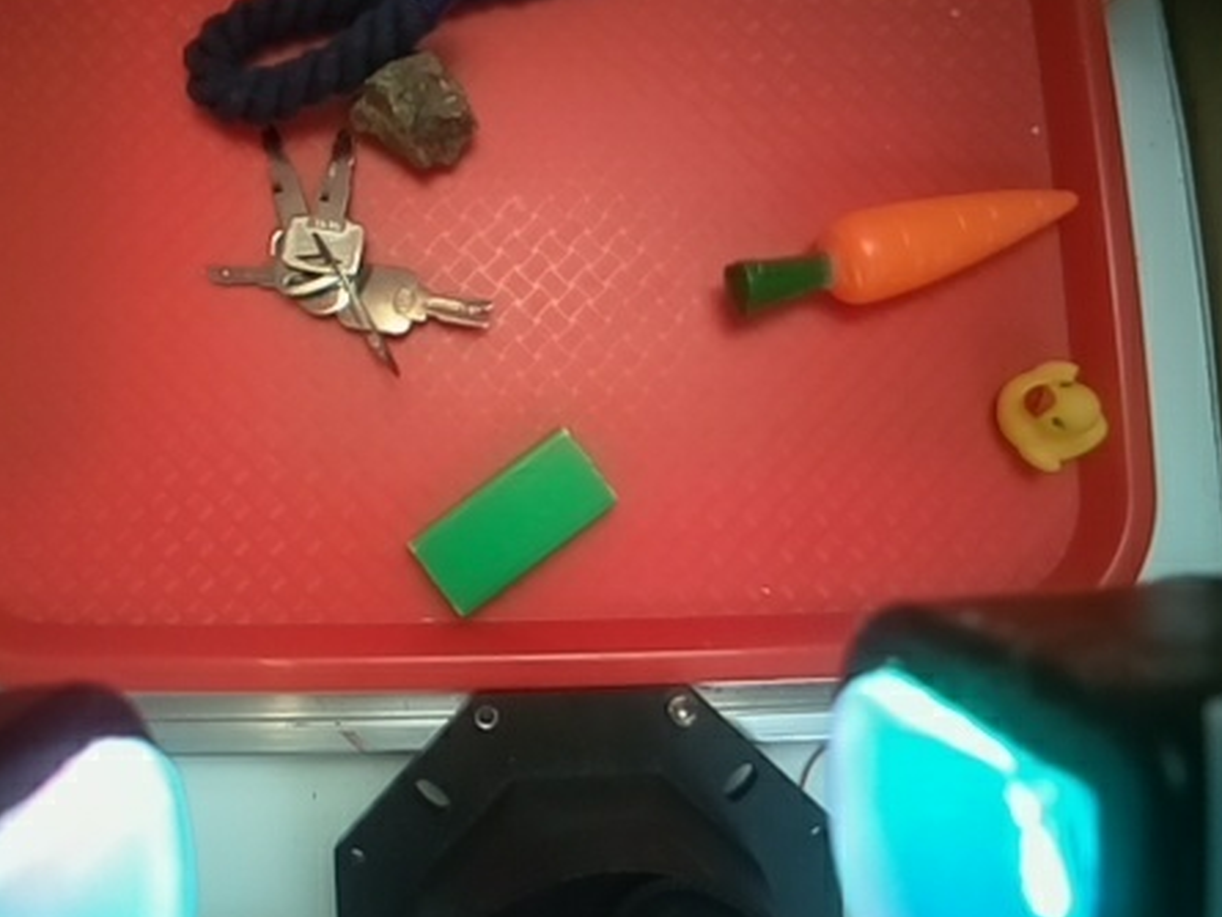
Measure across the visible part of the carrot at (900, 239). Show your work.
Real span ≈ 2.9 cm
Edge pixels: (892, 205), (914, 293)
Span in pixels = √((914 − 892)² + (293 − 205)²) = 91 px
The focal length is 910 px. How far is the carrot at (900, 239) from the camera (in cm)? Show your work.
Depth = focal length × real span / span in pixels = 910 × 2.9 / 91 = 29.0 cm
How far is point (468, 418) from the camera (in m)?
0.292
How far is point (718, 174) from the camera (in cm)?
30.4
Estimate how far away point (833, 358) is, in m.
0.300
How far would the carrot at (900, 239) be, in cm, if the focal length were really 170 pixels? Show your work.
Depth = focal length × real span / span in pixels = 170 × 2.9 / 91 = 5.4 cm
